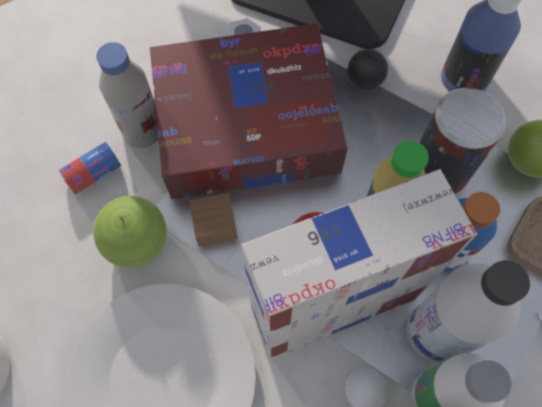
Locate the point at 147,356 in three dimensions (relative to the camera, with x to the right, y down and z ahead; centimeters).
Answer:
(-12.5, 15.4, 60.3)

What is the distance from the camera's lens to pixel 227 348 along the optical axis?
599mm

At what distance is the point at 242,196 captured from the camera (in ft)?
2.204

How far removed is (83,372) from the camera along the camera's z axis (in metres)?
0.589

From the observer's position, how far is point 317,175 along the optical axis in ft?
2.212

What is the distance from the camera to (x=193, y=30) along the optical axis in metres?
0.761

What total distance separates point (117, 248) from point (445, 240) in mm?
317

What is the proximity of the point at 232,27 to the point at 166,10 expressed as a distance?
0.102 m

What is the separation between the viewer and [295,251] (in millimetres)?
427

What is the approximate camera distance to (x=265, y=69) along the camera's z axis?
661mm

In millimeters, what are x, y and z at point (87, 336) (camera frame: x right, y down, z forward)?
(-185, 134, 600)

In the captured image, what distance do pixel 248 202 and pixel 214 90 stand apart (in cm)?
12.9

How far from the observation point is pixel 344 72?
0.733 meters

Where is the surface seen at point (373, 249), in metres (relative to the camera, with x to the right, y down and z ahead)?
(0.073, 0.033, 0.427)

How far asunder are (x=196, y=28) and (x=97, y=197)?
0.256 m

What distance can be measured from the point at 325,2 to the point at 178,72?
0.229 m

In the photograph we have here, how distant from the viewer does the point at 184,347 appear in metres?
0.606
